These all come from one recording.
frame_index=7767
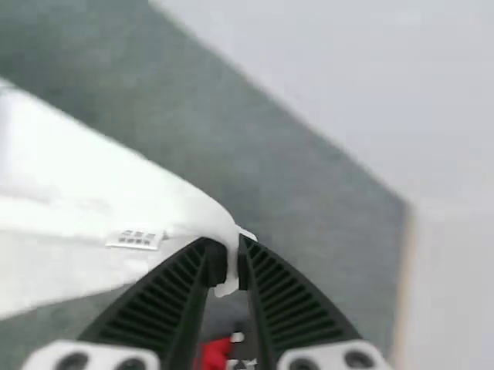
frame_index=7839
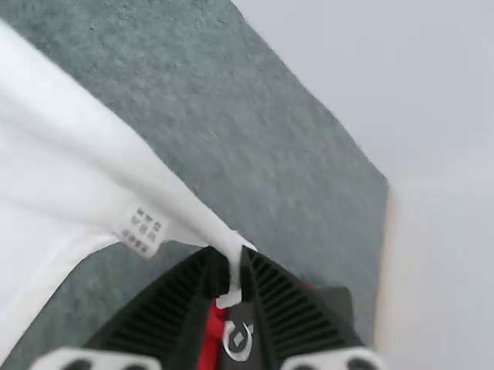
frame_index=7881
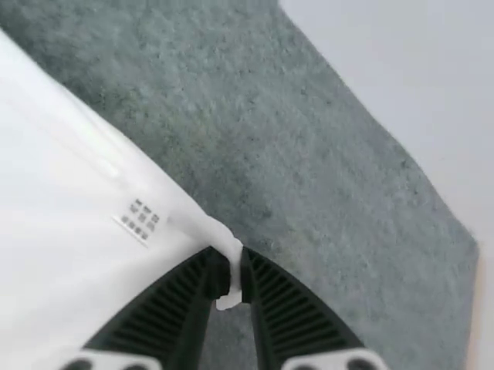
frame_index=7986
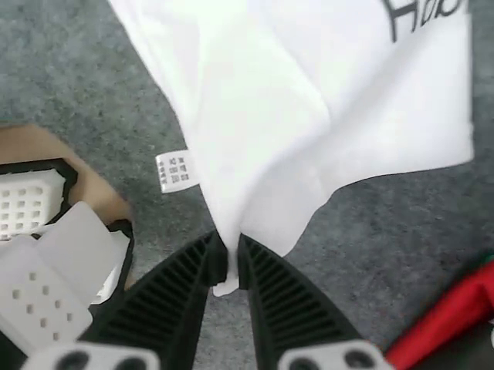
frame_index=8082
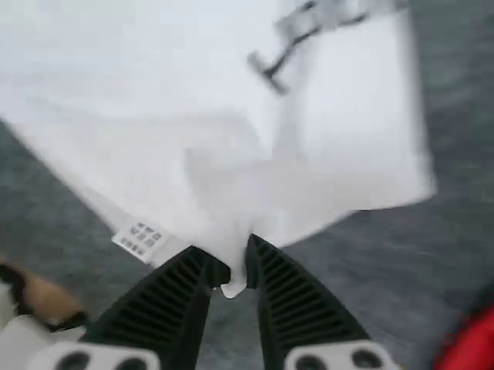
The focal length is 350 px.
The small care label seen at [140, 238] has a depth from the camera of 17cm.
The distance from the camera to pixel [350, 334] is 8cm.
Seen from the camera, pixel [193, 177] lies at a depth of 15cm.
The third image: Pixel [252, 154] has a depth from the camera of 23cm.
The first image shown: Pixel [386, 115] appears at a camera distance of 48cm.
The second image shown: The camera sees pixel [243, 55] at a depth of 41cm.
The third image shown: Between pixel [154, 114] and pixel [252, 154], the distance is 7cm.
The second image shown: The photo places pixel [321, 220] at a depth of 45cm.
